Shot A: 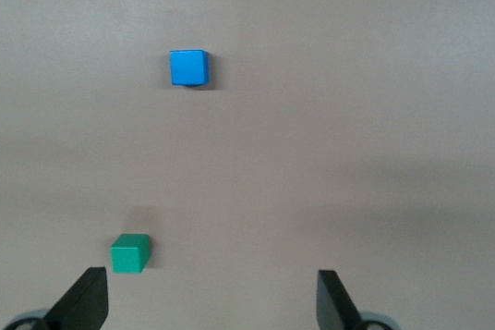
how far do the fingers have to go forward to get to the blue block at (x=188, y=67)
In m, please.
0.384 m
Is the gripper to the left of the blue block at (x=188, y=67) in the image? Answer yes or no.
no
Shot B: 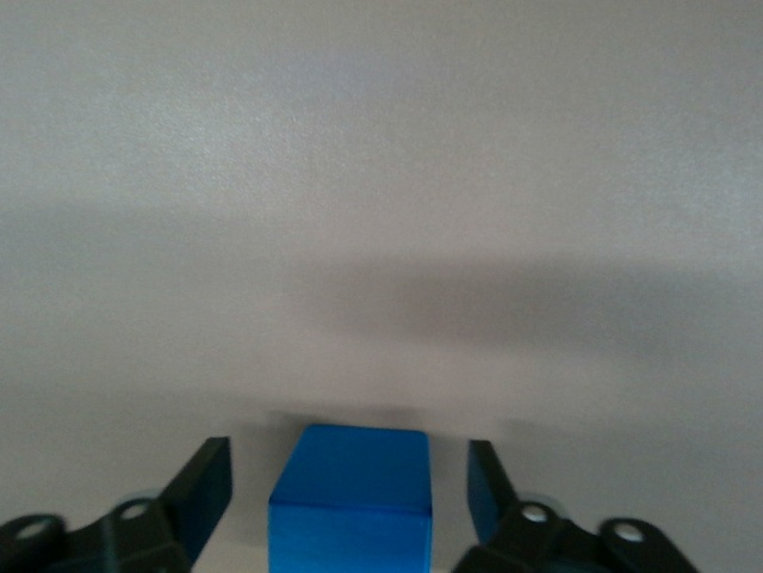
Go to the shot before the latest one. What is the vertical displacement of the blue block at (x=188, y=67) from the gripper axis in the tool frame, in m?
up: 0.135 m
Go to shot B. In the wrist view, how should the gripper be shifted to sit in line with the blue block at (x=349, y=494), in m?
left: 0.001 m / down: 0.003 m
